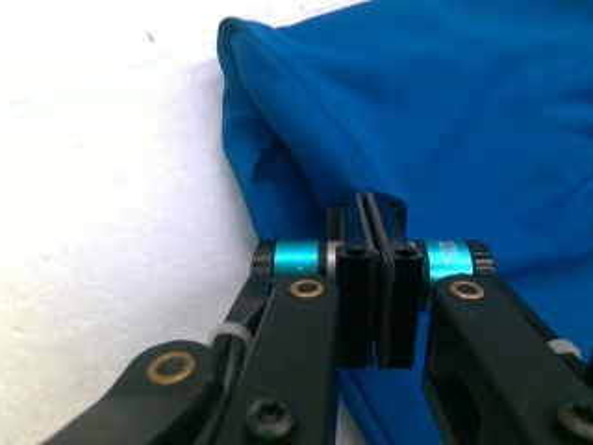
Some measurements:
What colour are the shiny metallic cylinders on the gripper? They are a bright turquoise blue.
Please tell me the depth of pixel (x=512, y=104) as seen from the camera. 15.9 cm
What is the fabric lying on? It is lying on a white, slightly textured surface.
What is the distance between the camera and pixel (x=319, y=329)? 6.3 cm
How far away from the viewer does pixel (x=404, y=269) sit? 7.7 cm
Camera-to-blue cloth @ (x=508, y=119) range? 15.6 cm
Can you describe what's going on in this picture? A black robotic gripper reaches in from the bottom of the view, with its two flat fingers close together. Below and beyond it, some smooth, folded fabric covers much of the right side, and a pale, lightly textured surface fills the left.
